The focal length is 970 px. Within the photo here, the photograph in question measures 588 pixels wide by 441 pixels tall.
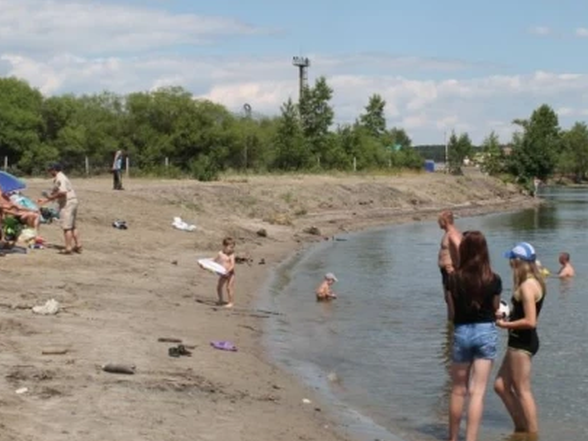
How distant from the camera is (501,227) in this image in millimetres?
51288

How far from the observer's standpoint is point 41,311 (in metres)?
12.8

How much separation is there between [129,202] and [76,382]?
73.8 feet

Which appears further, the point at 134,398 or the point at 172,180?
the point at 172,180

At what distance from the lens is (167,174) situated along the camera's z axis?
173ft

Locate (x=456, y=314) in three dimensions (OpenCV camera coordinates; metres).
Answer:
(1.43, 0.82, 8.51)

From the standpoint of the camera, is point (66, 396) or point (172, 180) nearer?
point (66, 396)

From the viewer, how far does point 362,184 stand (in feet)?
199

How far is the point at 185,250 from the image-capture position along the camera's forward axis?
80.9 feet

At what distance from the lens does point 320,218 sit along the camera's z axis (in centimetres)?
4569

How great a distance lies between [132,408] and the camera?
8527mm

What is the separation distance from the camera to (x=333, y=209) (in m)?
51.1

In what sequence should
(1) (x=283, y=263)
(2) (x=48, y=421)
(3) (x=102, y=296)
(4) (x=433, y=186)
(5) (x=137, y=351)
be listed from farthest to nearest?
(4) (x=433, y=186)
(1) (x=283, y=263)
(3) (x=102, y=296)
(5) (x=137, y=351)
(2) (x=48, y=421)

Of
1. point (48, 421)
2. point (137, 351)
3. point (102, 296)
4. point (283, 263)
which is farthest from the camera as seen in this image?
point (283, 263)

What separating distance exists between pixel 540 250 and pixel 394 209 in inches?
881

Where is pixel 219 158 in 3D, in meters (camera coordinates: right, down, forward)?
(-5.54, -4.62, 72.65)

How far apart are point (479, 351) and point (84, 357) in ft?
14.1

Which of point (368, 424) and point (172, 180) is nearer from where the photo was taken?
point (368, 424)

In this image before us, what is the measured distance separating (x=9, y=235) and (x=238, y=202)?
2091 centimetres

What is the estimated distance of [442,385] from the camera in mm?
11902

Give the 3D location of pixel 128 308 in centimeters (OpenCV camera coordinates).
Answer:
(-252, 134, 1477)

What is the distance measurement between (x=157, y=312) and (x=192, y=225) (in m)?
15.1

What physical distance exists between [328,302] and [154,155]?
2118 inches
